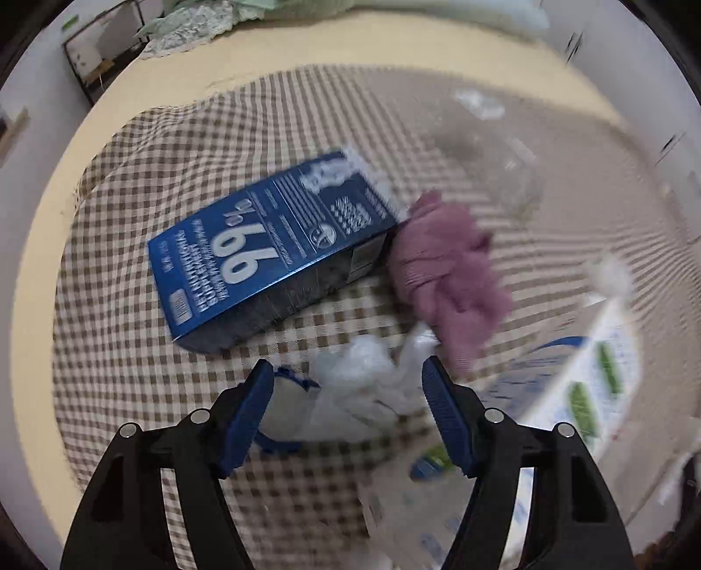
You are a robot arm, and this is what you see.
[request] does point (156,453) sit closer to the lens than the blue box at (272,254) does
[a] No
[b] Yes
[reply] [b] Yes
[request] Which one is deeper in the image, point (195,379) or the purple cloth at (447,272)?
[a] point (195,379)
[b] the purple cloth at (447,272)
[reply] [a] point (195,379)
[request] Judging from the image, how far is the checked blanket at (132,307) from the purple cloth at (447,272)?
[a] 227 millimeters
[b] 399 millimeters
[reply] [a] 227 millimeters
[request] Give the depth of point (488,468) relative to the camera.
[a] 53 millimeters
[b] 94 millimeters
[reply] [a] 53 millimeters
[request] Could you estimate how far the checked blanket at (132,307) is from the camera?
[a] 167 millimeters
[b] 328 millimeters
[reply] [a] 167 millimeters
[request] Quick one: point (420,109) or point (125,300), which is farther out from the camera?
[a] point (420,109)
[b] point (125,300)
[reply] [a] point (420,109)
